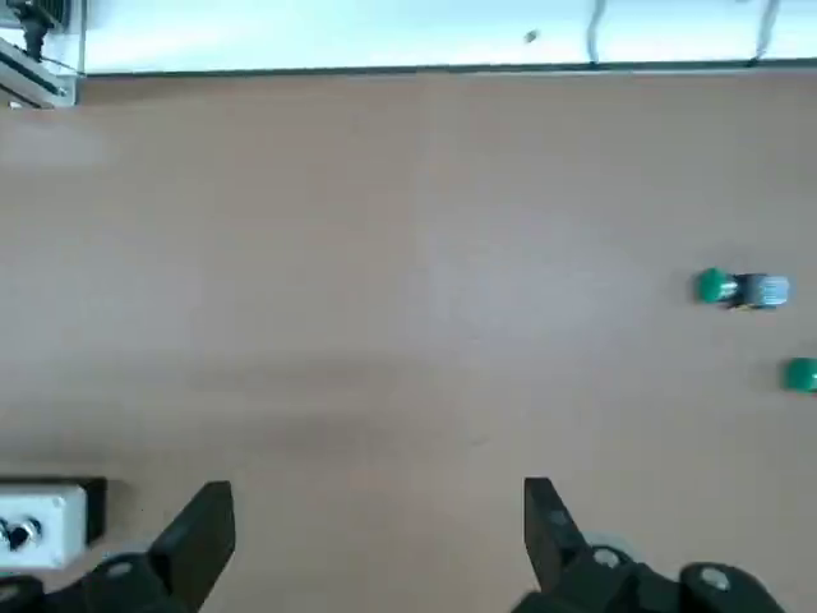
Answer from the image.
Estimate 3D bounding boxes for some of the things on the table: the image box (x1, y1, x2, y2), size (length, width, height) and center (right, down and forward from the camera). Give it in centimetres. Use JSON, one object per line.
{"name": "small bottle with green cap", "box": [697, 268, 790, 309], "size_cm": [8.5, 4.1, 3.8], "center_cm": [37.8, -1.9, 55.8]}

